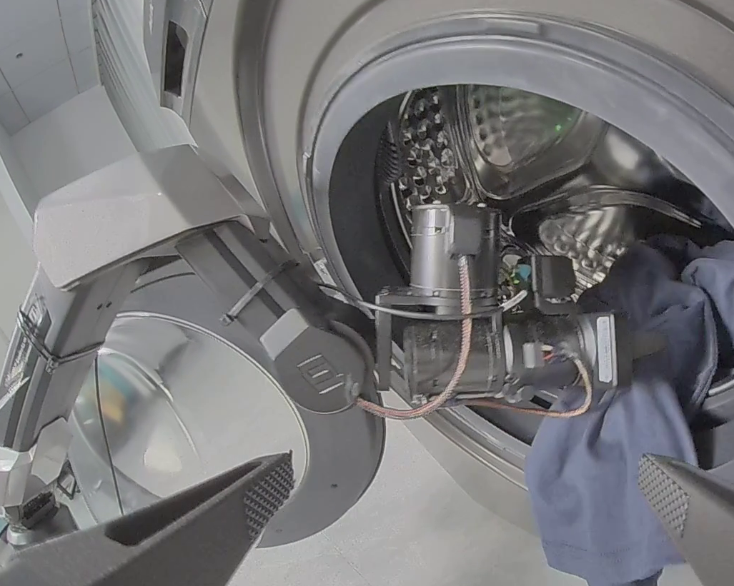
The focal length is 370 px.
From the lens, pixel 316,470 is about 0.41 m away.
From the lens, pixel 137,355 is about 0.37 m away.
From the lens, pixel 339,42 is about 0.15 m away.
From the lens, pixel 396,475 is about 0.82 m away.
